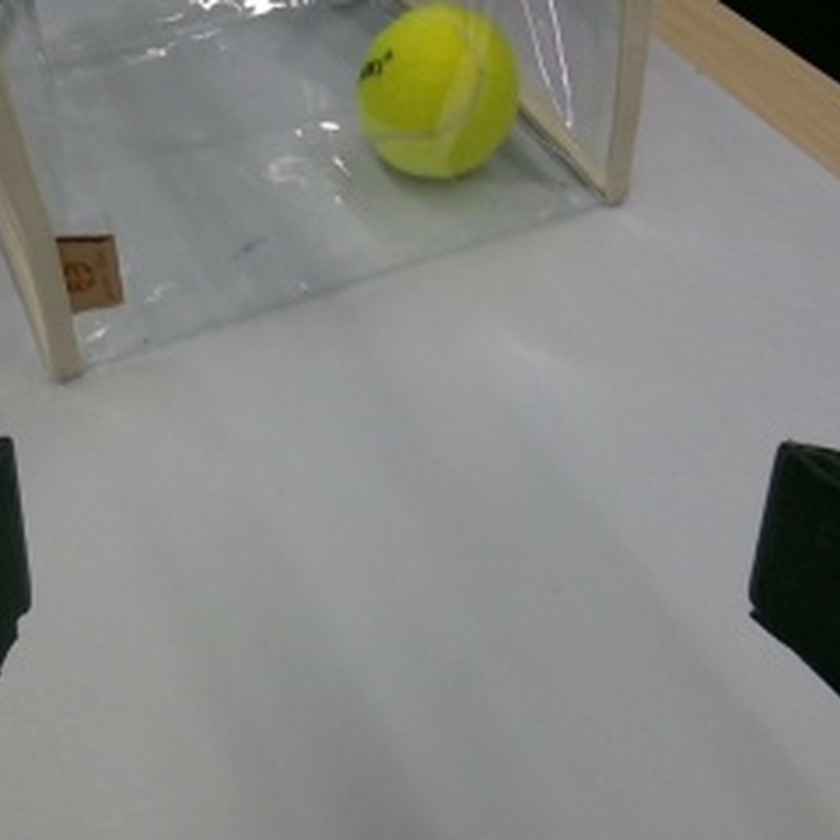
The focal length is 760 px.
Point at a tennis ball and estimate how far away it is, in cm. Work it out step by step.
Position in the image: (435, 89)
Opposite edges: (358, 92), (516, 92)
Size in pixels = 516 - 358 = 158 px
Physical size ≈ 6.2 cm
Distance = focal length · physical size / size in pixels = 760 · 6.2 / 158 = 29.8 cm
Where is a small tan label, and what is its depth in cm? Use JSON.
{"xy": [85, 253], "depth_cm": 23.4}
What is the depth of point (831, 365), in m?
0.284
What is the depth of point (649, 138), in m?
0.361
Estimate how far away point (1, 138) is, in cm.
19.6
